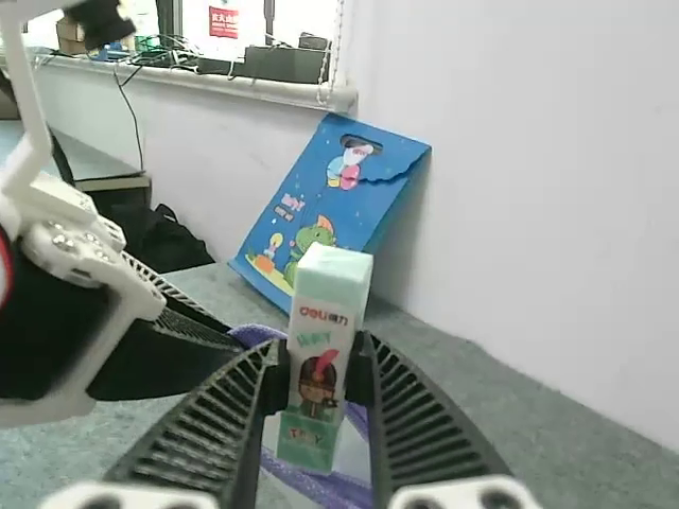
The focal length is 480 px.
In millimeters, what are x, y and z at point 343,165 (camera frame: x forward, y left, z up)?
(599, 9, 112)

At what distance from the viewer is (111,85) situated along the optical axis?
118.8 cm

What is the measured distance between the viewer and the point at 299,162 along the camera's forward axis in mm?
645

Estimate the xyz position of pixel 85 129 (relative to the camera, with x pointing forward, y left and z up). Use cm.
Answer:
(137.5, 75.9, 35.9)

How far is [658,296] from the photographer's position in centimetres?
41.1

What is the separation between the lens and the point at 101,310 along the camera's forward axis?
0.145 m

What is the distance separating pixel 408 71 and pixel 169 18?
851 mm

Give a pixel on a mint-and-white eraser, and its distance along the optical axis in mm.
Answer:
(323, 349), 118 mm

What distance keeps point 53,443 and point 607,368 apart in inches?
18.64

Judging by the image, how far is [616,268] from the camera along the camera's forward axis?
43.1cm

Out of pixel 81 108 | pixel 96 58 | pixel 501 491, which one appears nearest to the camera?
pixel 501 491

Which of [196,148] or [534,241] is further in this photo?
[196,148]

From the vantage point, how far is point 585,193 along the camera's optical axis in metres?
0.441

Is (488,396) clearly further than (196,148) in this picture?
No

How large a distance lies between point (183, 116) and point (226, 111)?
16.5 centimetres

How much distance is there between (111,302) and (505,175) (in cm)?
42.8

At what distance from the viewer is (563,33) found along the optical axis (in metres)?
0.438

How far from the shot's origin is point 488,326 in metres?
0.533
